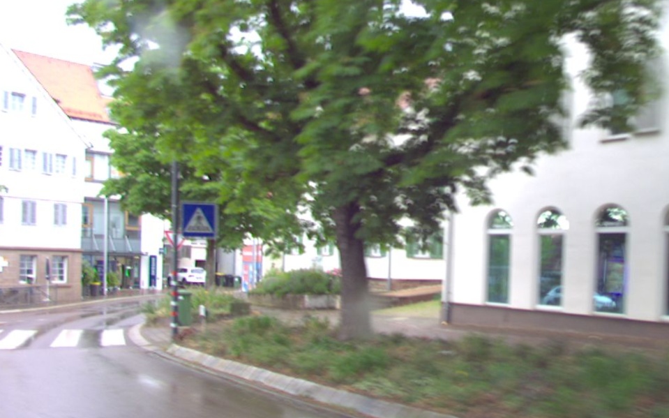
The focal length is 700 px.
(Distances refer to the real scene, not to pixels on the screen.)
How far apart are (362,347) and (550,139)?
4268 millimetres

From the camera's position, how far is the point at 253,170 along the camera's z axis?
1597cm

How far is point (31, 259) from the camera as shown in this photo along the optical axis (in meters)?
38.2

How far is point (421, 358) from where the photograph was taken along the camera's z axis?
32.8 feet

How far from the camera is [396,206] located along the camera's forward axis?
13091 millimetres

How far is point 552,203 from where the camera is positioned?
16.1 metres

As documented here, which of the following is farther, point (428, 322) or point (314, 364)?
point (428, 322)

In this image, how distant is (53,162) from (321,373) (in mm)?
32735

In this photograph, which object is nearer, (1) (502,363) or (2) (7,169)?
(1) (502,363)

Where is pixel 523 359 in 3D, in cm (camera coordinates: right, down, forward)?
(252, 193, 891)

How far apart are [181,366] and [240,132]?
5.19 meters

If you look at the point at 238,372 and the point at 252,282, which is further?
the point at 252,282

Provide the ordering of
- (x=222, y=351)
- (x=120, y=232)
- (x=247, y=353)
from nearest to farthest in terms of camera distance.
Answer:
(x=247, y=353) → (x=222, y=351) → (x=120, y=232)

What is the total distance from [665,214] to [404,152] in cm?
596

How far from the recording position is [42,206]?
126 ft

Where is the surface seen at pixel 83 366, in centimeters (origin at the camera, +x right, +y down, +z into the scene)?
(-443, 278, 1314)

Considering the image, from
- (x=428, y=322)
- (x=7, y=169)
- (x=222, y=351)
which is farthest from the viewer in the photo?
(x=7, y=169)

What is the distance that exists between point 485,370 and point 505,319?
9.72 metres

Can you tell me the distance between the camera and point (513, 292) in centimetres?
1691

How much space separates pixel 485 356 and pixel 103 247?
45.2 m

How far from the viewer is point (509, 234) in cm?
1726

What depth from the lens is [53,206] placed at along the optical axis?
3894 cm

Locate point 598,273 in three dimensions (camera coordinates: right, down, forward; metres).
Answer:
(5.97, 1.40, 15.02)
